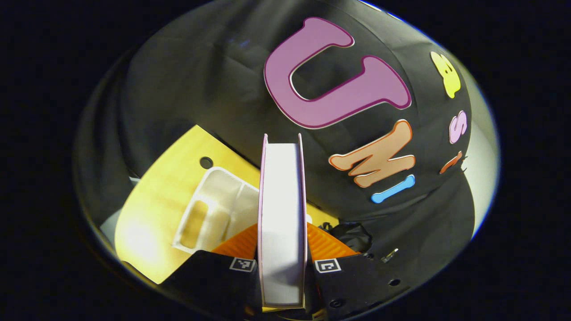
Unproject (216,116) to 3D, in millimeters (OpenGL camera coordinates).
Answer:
(-210, 165, -379)

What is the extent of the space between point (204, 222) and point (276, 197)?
0.371m

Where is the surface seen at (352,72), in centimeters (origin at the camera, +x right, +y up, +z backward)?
(14.1, 21.9, -21.8)

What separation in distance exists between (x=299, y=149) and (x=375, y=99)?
19.6 centimetres

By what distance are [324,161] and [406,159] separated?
31.6 cm

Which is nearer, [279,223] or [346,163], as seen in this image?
[279,223]

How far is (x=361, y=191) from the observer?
54.5cm

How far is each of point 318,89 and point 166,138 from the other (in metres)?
0.530

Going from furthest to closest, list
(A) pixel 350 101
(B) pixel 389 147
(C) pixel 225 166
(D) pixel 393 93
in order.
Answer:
1. (C) pixel 225 166
2. (B) pixel 389 147
3. (A) pixel 350 101
4. (D) pixel 393 93

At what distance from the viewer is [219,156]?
1.632 ft

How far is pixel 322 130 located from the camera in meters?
0.363

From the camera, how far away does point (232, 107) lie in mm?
348

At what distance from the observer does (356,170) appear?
0.444m

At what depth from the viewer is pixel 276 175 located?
0.128 metres

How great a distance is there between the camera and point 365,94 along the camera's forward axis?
203 mm

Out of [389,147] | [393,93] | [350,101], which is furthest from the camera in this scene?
[389,147]

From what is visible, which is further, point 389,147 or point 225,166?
point 225,166

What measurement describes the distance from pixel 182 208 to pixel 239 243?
343mm

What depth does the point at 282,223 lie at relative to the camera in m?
0.105

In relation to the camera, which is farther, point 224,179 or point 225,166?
point 225,166

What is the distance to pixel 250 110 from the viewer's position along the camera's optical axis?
0.353 m

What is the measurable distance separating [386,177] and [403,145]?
182 millimetres

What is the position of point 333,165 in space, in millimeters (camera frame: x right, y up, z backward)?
(157, -4, -447)
